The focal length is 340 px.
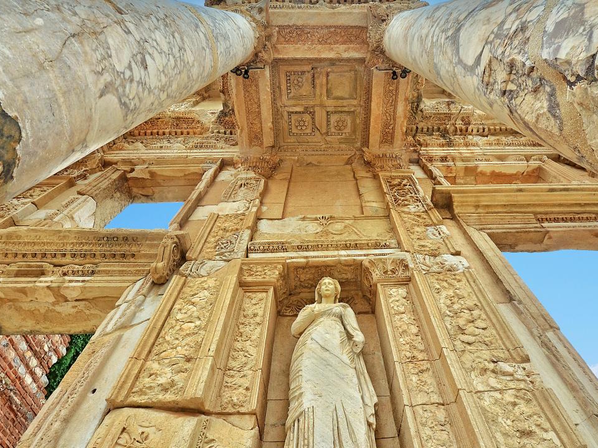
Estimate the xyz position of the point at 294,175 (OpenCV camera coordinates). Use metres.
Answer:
(-0.06, -0.94, 6.72)

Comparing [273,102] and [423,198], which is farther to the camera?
[273,102]

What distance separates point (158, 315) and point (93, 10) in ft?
8.19

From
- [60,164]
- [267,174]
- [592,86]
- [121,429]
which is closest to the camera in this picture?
[592,86]

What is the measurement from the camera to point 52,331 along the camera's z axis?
15.6 feet

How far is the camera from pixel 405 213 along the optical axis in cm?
493

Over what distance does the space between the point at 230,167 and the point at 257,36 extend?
263 centimetres

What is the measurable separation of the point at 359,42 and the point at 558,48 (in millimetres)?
5773

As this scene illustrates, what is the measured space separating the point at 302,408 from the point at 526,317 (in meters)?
2.49

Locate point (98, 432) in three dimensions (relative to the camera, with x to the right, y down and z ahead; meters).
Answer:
(-1.32, 1.39, 2.39)

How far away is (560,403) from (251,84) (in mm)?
6501

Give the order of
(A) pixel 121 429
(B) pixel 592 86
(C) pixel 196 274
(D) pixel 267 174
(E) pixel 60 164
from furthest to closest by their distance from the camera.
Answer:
(D) pixel 267 174, (C) pixel 196 274, (A) pixel 121 429, (E) pixel 60 164, (B) pixel 592 86

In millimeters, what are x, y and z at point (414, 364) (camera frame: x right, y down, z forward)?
(1016, 1230, 2931)

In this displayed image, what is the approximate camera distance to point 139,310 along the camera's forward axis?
12.1 ft

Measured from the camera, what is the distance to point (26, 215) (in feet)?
19.7

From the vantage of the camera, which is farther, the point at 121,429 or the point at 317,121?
the point at 317,121

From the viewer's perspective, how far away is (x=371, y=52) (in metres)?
6.14

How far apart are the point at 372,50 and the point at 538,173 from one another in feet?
16.2

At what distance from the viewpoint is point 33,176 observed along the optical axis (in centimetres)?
138

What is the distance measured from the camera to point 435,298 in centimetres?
340

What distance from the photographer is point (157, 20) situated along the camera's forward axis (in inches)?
96.3

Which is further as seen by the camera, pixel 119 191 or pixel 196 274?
pixel 119 191

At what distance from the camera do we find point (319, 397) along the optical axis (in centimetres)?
247
